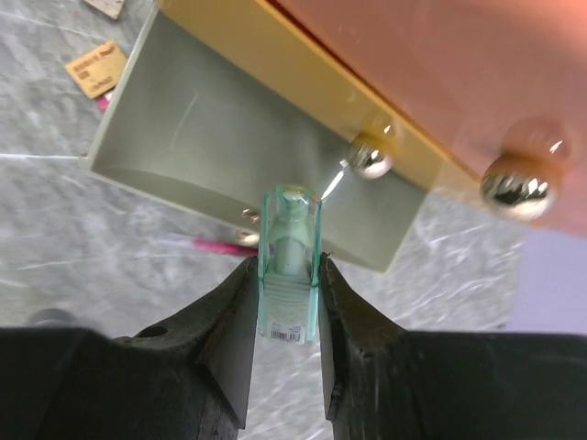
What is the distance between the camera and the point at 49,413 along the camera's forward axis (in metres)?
0.031

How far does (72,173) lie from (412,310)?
420 mm

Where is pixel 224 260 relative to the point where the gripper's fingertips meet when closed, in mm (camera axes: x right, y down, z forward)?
(-61, 19, 167)

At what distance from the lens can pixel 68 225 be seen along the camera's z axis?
246 millimetres

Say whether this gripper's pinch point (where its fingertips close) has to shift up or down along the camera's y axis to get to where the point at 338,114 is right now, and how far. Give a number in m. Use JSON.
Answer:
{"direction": "up", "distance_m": 0.065}

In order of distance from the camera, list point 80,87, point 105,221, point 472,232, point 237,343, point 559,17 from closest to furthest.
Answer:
1. point 559,17
2. point 237,343
3. point 80,87
4. point 105,221
5. point 472,232

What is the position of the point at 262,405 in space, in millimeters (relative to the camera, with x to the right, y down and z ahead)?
(-43, 214, 409)

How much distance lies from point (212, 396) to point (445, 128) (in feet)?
0.361

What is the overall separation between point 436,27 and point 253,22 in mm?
60

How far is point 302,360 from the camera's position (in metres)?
0.413

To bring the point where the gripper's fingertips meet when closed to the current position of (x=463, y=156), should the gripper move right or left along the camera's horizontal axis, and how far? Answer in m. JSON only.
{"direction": "right", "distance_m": 0.069}

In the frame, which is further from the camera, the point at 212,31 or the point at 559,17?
the point at 212,31

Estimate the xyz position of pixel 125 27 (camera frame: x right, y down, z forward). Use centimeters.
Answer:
(-10.9, -11.8, 22.1)

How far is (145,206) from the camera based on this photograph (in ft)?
0.875

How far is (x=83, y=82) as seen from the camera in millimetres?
211

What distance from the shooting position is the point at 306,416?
456mm

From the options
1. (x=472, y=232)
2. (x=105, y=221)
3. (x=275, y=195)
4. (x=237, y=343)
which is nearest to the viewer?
(x=237, y=343)

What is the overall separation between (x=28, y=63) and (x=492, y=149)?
24.7 cm

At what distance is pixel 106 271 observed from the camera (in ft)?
0.886

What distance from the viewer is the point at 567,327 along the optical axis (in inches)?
21.74

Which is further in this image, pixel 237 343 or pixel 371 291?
pixel 371 291

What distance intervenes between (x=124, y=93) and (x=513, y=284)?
64.7cm

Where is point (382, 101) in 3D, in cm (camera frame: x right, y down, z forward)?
(2.9, -4.1, 12.6)

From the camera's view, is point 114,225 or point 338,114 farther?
point 114,225

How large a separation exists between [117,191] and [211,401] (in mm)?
222

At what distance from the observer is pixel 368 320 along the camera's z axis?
0.263 ft

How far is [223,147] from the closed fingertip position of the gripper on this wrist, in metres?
0.155
